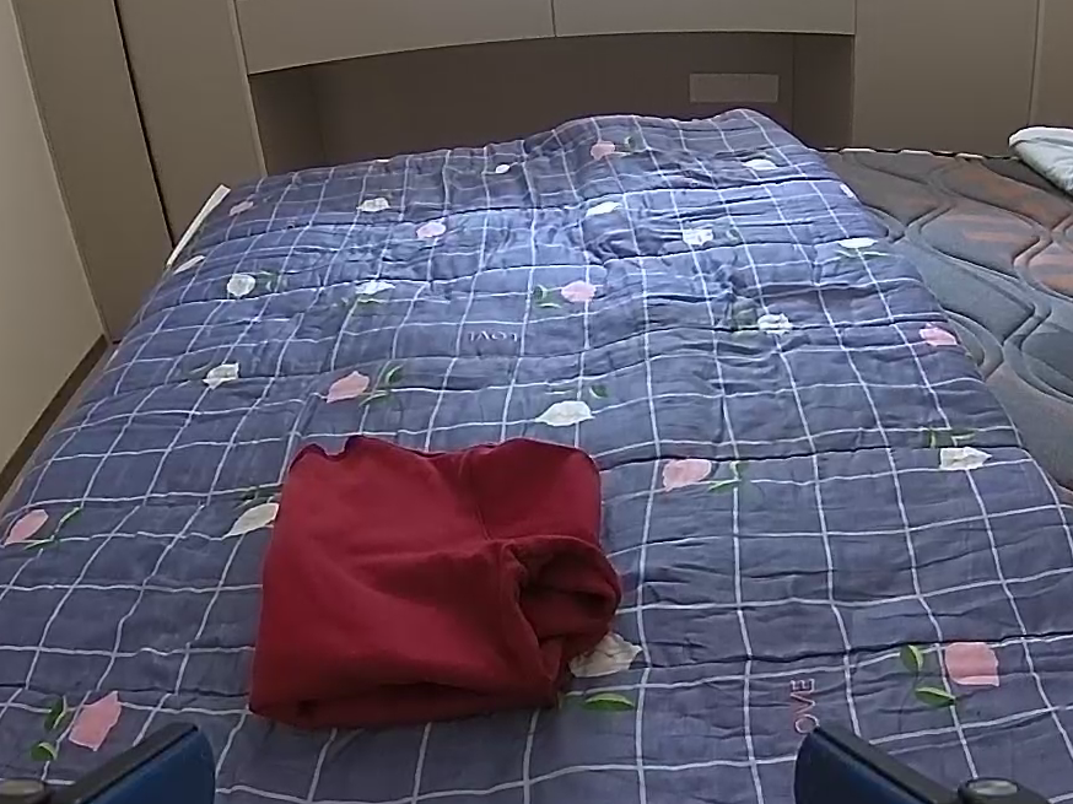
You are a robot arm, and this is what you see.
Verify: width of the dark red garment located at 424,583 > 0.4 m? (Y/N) N
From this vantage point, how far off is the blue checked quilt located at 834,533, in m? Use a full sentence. From the lens, the blue checked quilt located at 834,533 is about 0.648 m away.
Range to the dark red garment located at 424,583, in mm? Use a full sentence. The camera sees the dark red garment located at 424,583 at a depth of 597 mm.
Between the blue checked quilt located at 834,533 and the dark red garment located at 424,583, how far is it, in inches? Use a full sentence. The vector from the dark red garment located at 424,583 to the blue checked quilt located at 834,533 has a length of 11.9 in.
